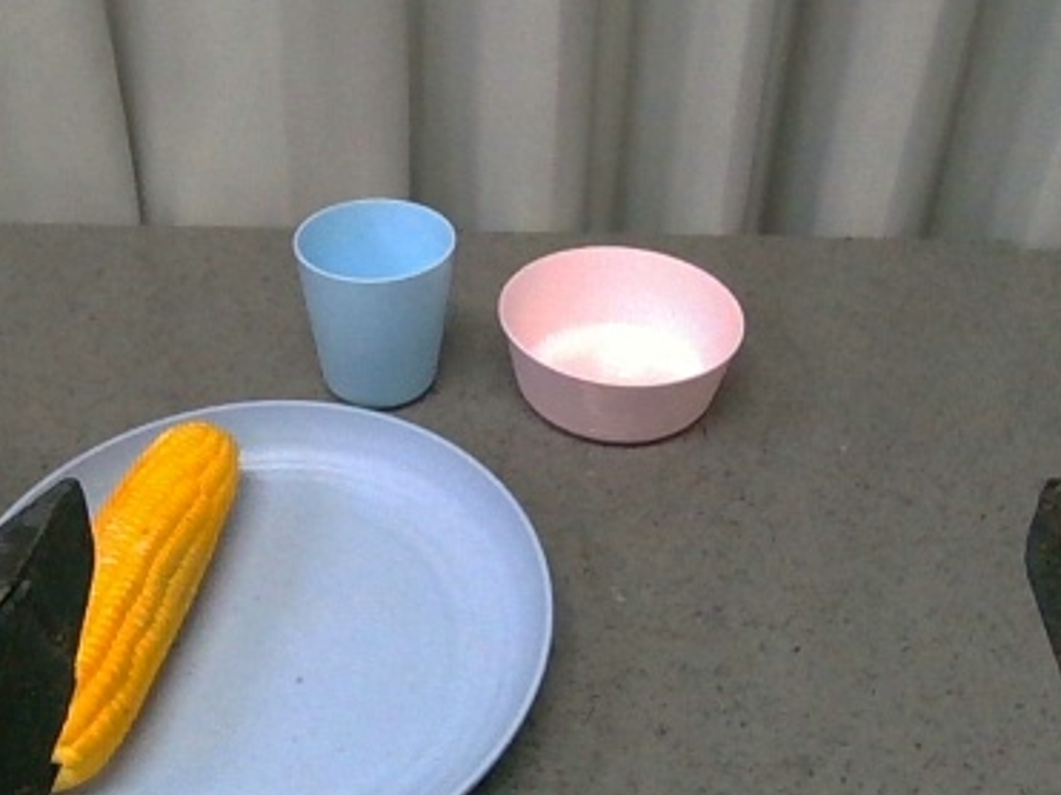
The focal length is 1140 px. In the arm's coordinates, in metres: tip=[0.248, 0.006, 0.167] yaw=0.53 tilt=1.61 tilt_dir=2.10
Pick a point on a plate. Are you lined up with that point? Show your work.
Plate: pixel (361, 653)
Going straight down, the gripper lands: below the image
Gap right in the image ≈ -0.044 m
Gap up in the image ≈ 0.230 m
Image right, in the arm's axes = (cos(yaw), sin(yaw)) = (cos(0.53), sin(0.53)) = (0.863, 0.506)
Image up, in the arm's axes = (-sin(yaw), cos(yaw)) = (-0.506, 0.863)
Move = gap right × image right + gap up × image up = -0.044 × (0.863, 0.506) + 0.230 × (-0.506, 0.863) = (-0.154, 0.176) m
New position = tip + move = (0.248, 0.006) + (-0.154, 0.176) = (0.094, 0.182) m
Length of the move = √((-0.154)² + 0.176²) = 0.234 m
Lined up (within 0.02 m)? 0.234 ≥ 0.02, so no
